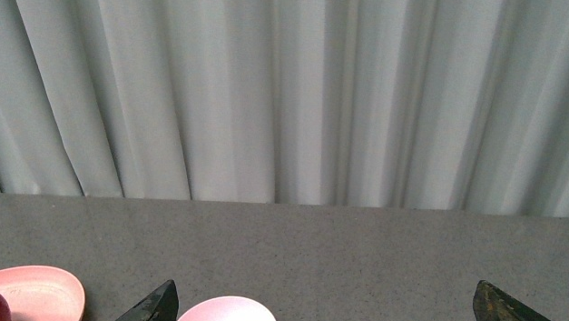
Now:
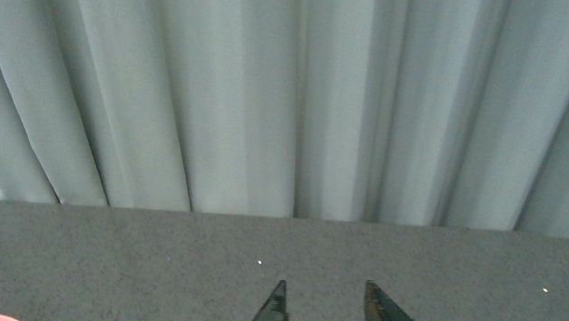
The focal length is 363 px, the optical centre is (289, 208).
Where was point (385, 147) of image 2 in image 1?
[345, 144]
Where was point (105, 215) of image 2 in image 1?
[122, 203]
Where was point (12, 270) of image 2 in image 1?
[51, 243]
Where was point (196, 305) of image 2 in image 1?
[194, 264]
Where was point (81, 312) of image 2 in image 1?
[106, 269]
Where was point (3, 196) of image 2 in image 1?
[38, 191]
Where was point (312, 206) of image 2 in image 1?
[290, 194]
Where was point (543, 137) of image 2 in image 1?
[466, 132]
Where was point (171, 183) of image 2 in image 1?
[174, 176]
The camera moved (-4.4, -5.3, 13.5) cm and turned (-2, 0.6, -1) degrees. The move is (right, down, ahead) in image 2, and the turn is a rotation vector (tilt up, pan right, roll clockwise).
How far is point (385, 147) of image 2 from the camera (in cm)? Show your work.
Same point in image 1: (345, 144)
Lens distortion: small
Without the rotation = (345, 144) rotated by (2, -0.6, 1) degrees = (343, 132)
Disparity in x = 343 − 385 = -42 px
Pixels from centre = 343 − 289 = 54 px
Depth = (focal length × move right − pixels from centre × move ahead) / disparity = (363 × (-4.4) − 54 × 13.5) / (-42) = (-1597.2 − 729) / (-42) = -2326.2 / (-42) = 55.4 cm
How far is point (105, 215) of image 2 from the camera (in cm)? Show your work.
Same point in image 1: (122, 203)
Lens distortion: small
Without the rotation = (122, 203) rotated by (2, -0.6, 1) degrees = (117, 187)
Disparity in y = 187 − 215 = -28 px
Pixels from centre = 187 − 208 = -21 px
Depth = (focal length × move down − pixels from centre × move ahead) / disparity = (363 × (-5.3) − (-21) × 13.5) / (-28) = (-1923.9 − (-283.5)) / (-28) = -1640.4 / (-28) = 58.6 cm
